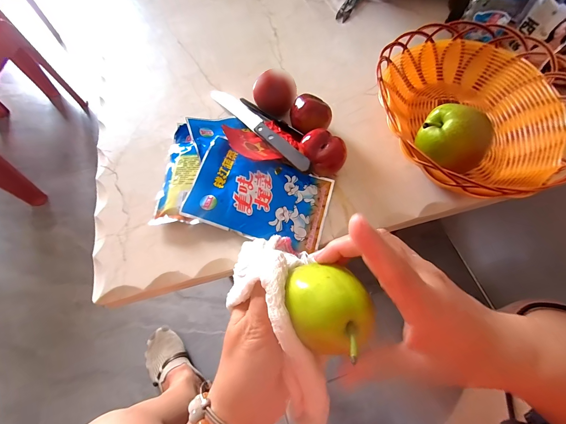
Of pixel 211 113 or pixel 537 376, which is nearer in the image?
pixel 537 376

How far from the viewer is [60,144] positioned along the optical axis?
3.053 ft

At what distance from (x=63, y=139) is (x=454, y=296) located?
1.20 meters

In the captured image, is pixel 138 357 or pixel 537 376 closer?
pixel 537 376

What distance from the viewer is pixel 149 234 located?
284 mm

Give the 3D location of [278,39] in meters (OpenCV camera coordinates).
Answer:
(-0.008, -0.289, 0.445)

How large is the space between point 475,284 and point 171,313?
0.83 meters

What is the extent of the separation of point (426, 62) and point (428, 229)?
52.9cm

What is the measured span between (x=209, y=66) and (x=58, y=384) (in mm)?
753

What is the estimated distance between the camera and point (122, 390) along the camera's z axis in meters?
0.61

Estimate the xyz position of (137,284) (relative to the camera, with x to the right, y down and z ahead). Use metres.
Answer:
(-0.143, 0.071, 0.261)

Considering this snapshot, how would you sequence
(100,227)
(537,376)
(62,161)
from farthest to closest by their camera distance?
(62,161) → (100,227) → (537,376)

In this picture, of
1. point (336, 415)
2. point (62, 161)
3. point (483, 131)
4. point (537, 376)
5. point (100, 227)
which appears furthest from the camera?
point (62, 161)

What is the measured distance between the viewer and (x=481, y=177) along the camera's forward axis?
0.30 metres

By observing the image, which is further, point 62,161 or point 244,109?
point 62,161

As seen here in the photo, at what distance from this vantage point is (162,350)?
0.61 m

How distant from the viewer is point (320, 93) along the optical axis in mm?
393

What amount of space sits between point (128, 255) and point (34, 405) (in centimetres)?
60.7

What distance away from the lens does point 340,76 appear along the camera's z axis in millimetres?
408

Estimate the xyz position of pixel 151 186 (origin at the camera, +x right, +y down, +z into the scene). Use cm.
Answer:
(-15.5, -3.0, 31.5)

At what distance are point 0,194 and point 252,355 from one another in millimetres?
1097

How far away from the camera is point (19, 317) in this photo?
0.67 m

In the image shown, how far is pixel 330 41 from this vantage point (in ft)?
1.46
